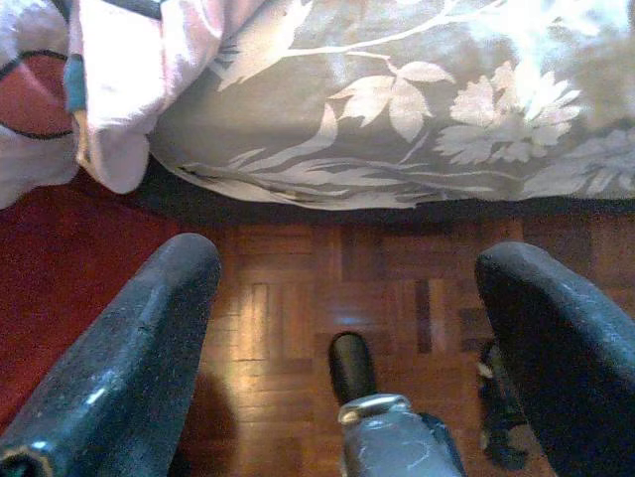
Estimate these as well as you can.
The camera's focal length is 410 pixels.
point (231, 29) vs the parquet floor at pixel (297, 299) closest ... Point (231, 29).
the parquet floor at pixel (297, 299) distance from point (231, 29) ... 0.491 metres.
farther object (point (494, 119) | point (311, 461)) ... Point (311, 461).
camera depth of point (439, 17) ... 0.292 metres.
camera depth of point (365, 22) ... 0.287 metres.
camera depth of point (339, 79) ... 0.298 metres.
